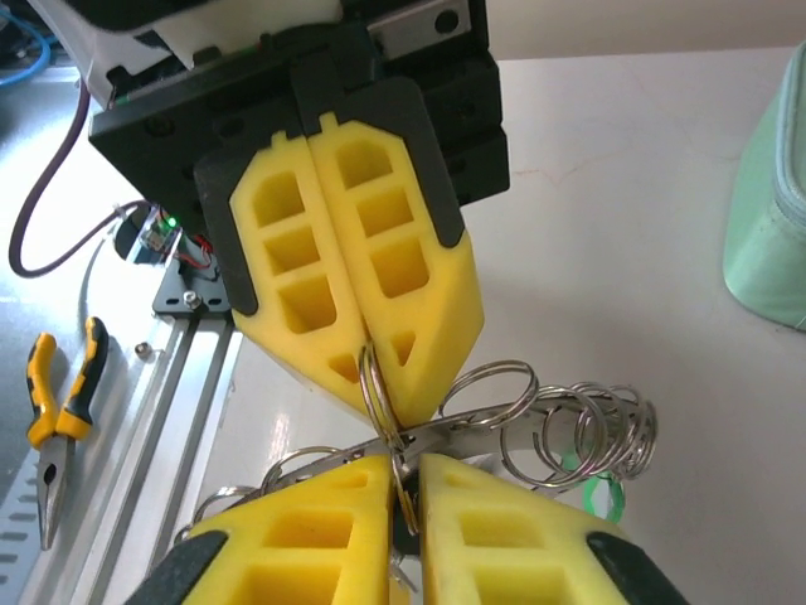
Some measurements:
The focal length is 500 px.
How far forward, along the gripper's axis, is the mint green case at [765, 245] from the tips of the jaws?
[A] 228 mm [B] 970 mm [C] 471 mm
A
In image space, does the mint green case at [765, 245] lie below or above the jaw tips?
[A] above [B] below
A
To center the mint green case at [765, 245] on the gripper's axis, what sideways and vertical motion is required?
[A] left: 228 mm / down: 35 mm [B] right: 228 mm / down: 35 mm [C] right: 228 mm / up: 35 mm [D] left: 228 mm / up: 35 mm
B
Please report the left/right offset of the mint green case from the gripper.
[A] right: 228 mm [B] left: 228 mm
A
